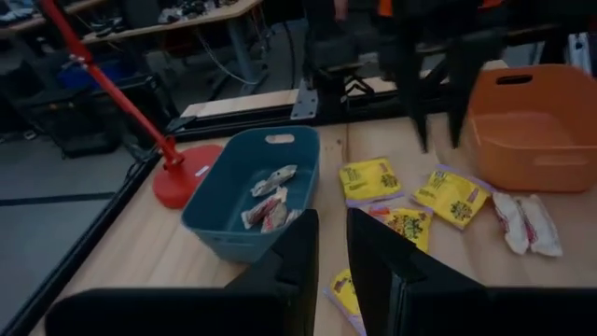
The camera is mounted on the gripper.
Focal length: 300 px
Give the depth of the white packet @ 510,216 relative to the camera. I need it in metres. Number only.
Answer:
0.334
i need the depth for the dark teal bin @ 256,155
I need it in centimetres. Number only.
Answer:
49.1
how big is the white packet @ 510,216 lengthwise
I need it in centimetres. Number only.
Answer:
7.4
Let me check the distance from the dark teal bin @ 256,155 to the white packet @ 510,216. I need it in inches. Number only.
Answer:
13.9
